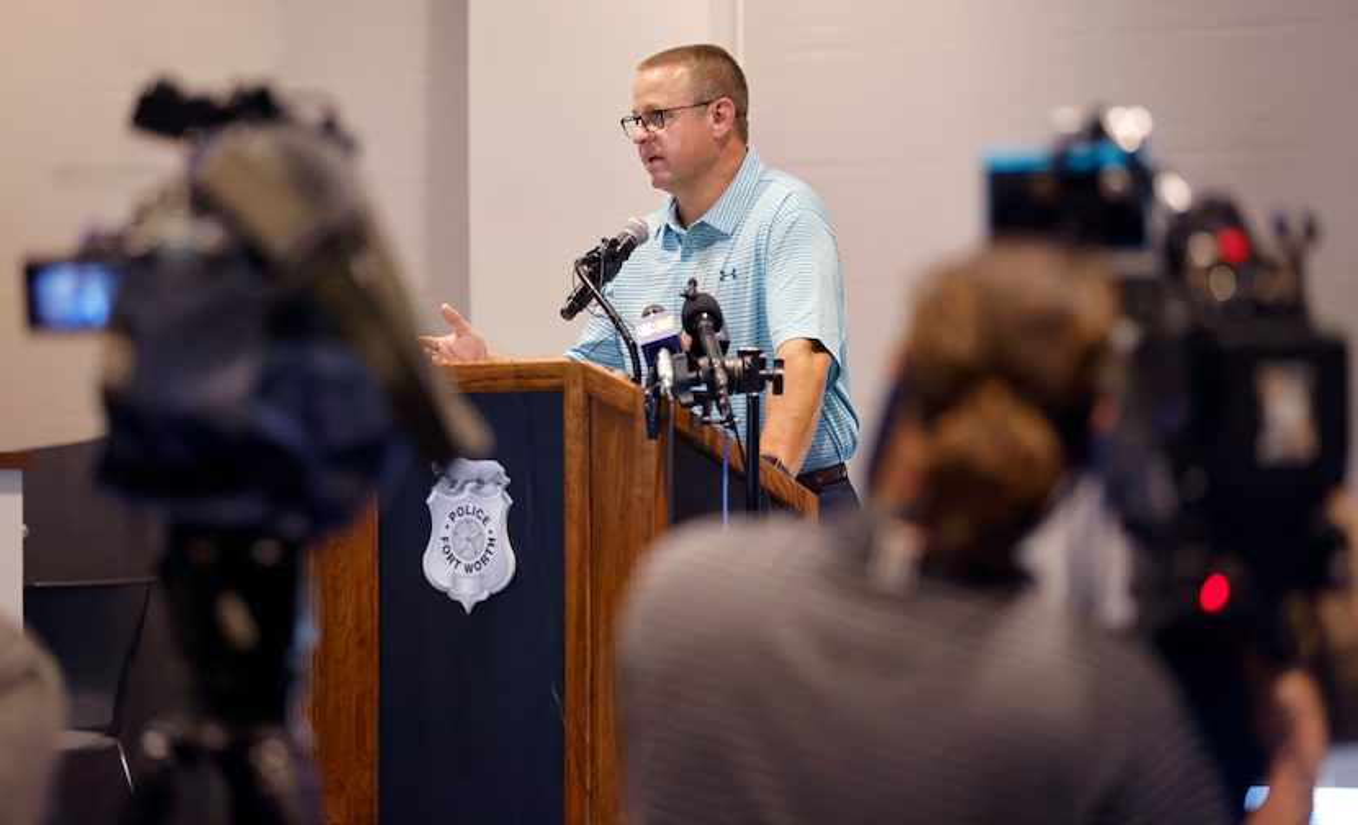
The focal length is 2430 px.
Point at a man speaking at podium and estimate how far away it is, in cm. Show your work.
Position in the image: (728, 264)
Edges: (637, 67), (843, 506)
Size in pixels = √((843 - 637)² + (506 - 67)²) = 485 px
True size ≈ 78.6 cm
Distance = focal length × true size / size in pixels = 2430 × 78.6 / 485 = 393.8 cm
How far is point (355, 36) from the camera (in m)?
5.198
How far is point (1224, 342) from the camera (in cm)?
213.9
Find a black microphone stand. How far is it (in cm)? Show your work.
Position in the image: (753, 390)
Edges: (753, 347), (753, 511)
Size in pixels = 511 - 347 = 164 px
True size ≈ 21.5 cm
Distance = focal length × true size / size in pixels = 2430 × 21.5 / 164 = 318.6 cm
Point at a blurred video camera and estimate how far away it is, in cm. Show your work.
Position in the image: (252, 326)
Edges: (177, 87), (311, 532)
Size in pixels = √((311 - 177)² + (532 - 87)²) = 465 px
True size ≈ 39.7 cm
Distance = focal length × true size / size in pixels = 2430 × 39.7 / 465 = 207.5 cm
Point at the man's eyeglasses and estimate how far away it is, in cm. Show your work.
Position in the image: (653, 118)
Edges: (622, 128), (714, 100)
Size in pixels = √((714 - 622)² + (128 - 100)²) = 96 px
True size ≈ 15.9 cm
Distance = focal length × true size / size in pixels = 2430 × 15.9 / 96 = 402.5 cm
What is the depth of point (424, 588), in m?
3.274
